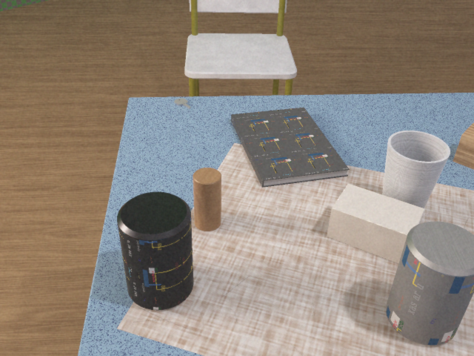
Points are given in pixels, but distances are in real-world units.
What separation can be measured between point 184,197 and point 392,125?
40.4 cm

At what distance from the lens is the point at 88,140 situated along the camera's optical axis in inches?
93.55

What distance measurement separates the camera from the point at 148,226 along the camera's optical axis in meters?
0.490

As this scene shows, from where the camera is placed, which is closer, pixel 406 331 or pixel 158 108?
pixel 406 331

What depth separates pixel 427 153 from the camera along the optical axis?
657 mm

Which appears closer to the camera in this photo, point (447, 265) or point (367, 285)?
point (447, 265)

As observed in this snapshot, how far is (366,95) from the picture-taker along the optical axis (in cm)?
97.2

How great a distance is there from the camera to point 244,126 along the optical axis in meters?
0.840

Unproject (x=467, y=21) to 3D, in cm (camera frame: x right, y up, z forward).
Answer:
(176.7, 119.4, 387.0)

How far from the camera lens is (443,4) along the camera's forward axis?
421.6 centimetres

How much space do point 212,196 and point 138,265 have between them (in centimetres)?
14.5

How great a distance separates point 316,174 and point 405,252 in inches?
10.50

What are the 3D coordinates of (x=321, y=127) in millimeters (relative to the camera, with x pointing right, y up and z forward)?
(146, 87, 870)

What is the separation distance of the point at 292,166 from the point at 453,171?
0.249 meters

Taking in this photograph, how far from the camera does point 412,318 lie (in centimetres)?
50.1

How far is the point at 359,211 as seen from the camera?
614 mm

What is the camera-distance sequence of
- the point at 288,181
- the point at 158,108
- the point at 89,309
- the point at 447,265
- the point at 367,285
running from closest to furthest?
the point at 447,265 < the point at 89,309 < the point at 367,285 < the point at 288,181 < the point at 158,108
